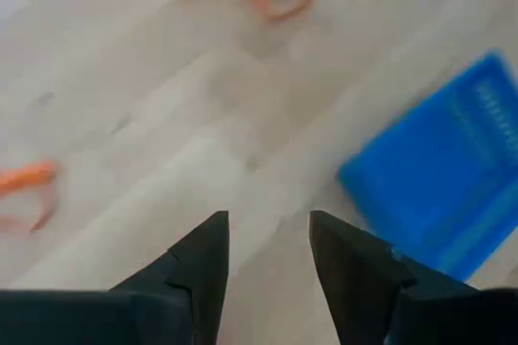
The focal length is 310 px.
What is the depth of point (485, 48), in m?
0.310
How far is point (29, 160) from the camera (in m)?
0.202
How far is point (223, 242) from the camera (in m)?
0.087
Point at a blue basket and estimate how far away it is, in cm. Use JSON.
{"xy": [443, 180], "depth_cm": 27.8}
